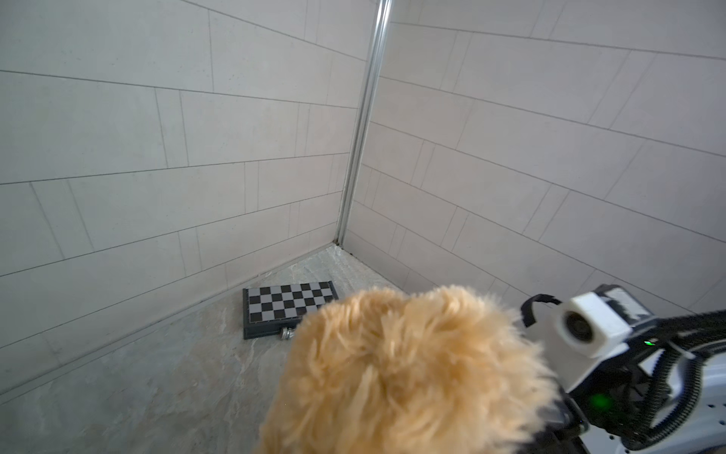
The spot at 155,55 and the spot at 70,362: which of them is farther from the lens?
The spot at 70,362
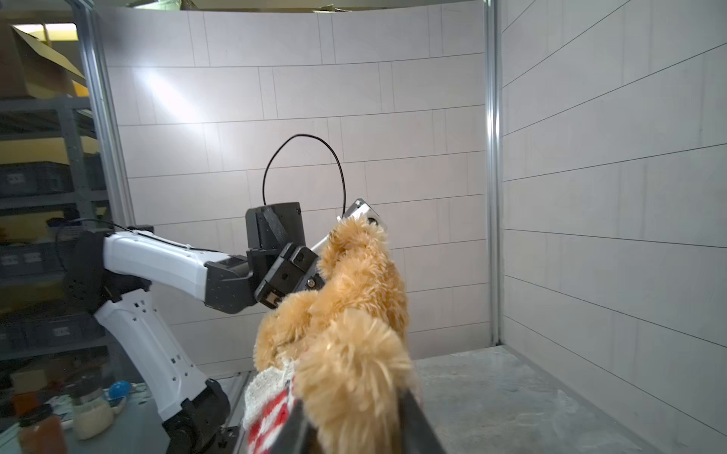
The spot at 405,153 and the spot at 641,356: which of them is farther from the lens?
The spot at 405,153
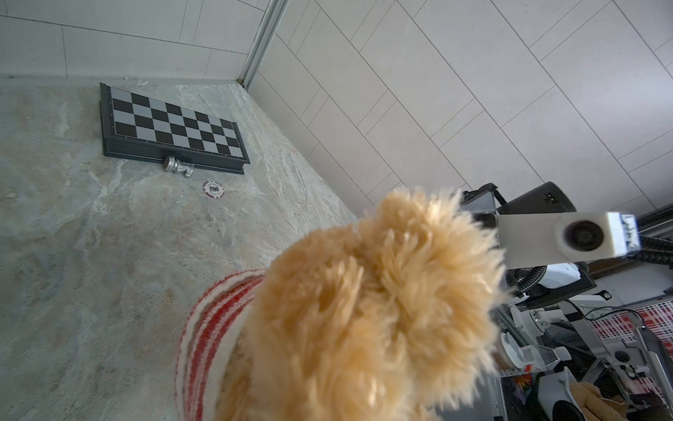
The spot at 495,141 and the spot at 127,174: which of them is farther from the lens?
The spot at 495,141
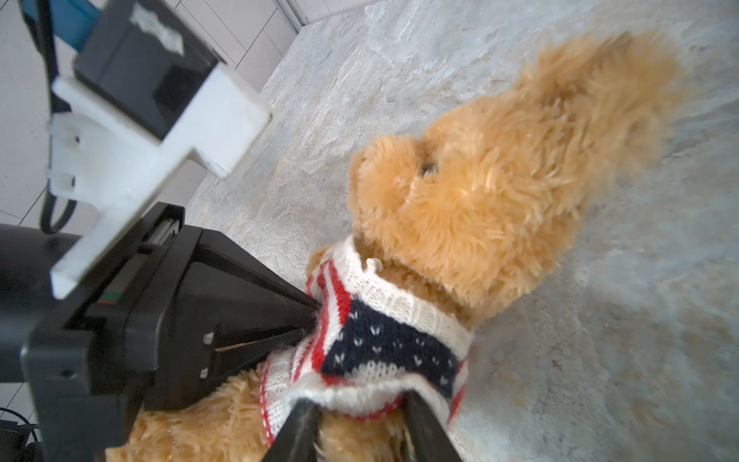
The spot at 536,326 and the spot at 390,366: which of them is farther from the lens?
The spot at 536,326
